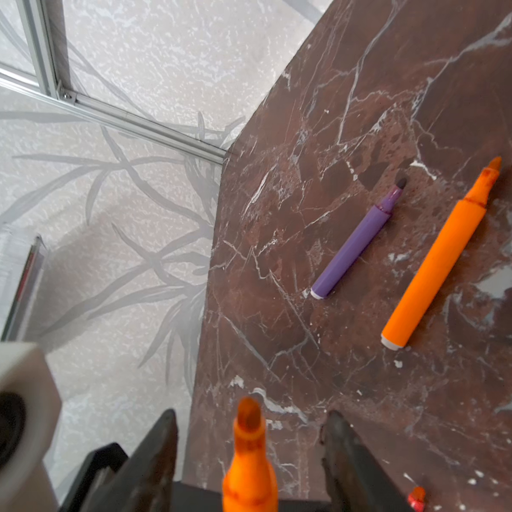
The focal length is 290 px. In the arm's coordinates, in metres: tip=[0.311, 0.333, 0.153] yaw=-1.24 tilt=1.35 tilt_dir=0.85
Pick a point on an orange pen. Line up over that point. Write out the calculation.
Orange pen: pixel (469, 210)
Spot straight below the gripper: (244, 423)
Offset right in the picture ≈ 0.035 m
Offset up in the picture ≈ 0.101 m
Picture right, in the arm's axes = (cos(yaw), sin(yaw)) = (cos(-1.24), sin(-1.24)) = (0.325, -0.946)
Picture up, in the arm's axes = (-sin(yaw), cos(yaw)) = (0.946, 0.325)
Move = offset right × picture right + offset up × picture up = 0.035 × (0.325, -0.946) + 0.101 × (0.946, 0.325) = (0.107, 0.000) m
Goal = tip + move = (0.311, 0.333) + (0.107, 0.000) = (0.418, 0.333) m
Length of the move = √(0.107² + 0.000²) = 0.107 m
Lined up before the move (within 0.02 m)? 0.107 ≥ 0.02, so no
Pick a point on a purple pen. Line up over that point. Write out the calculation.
Purple pen: pixel (379, 214)
Spot straight below the gripper: (244, 423)
Offset right in the picture ≈ -0.019 m (measured parallel to the ground, though from here the point appears right of the landing spot)
Offset up in the picture ≈ 0.138 m
Picture right, in the arm's axes = (cos(yaw), sin(yaw)) = (cos(-1.24), sin(-1.24)) = (0.325, -0.946)
Picture up, in the arm's axes = (-sin(yaw), cos(yaw)) = (0.946, 0.325)
Move = offset right × picture right + offset up × picture up = -0.019 × (0.325, -0.946) + 0.138 × (0.946, 0.325) = (0.124, 0.063) m
Goal = tip + move = (0.311, 0.333) + (0.124, 0.063) = (0.435, 0.396) m
Length of the move = √(0.124² + 0.063²) = 0.139 m
Lined up before the move (within 0.02 m)? 0.139 ≥ 0.02, so no
